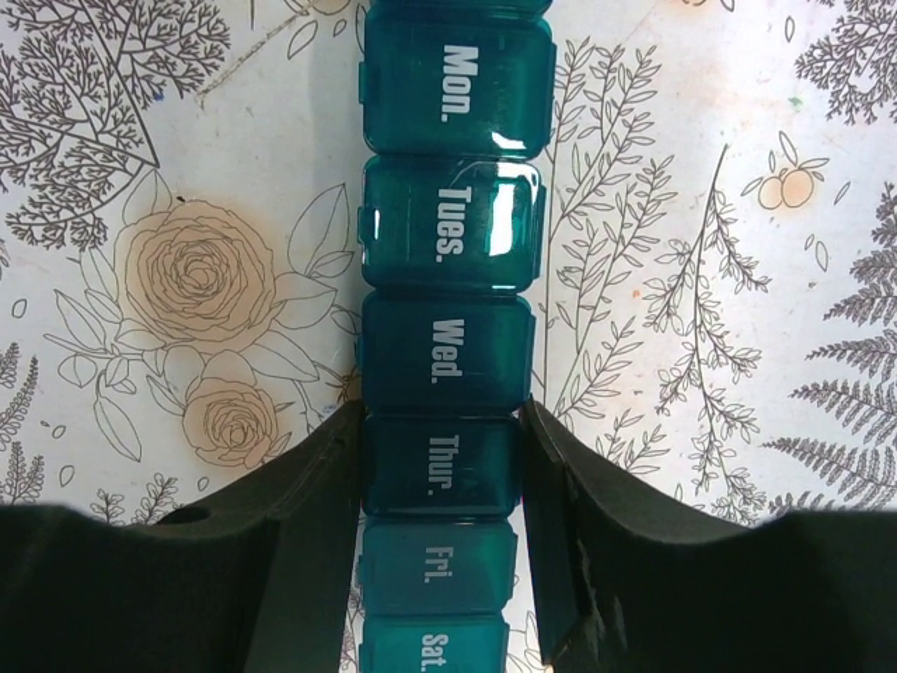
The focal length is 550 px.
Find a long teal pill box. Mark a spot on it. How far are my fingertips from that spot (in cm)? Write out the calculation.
Where the fingertips would meet: pixel (443, 413), depth: about 14.9 cm
Long teal pill box: pixel (437, 354), depth: about 12.6 cm
Ahead = object depth - fingertip depth = 12.6 - 14.9 = -2.3 cm
Right of the fingertips: about -0.1 cm
Down from the fingertips: about -1.7 cm
Straight-line distance = sqrt(ahead^2 + right^2 + down^2) = sqrt((-2.3)^2 + (-0.1)^2 + (-1.7)^2) = 2.9 cm
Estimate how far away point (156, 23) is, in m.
0.127
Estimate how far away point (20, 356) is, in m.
0.143
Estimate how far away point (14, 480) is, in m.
0.151
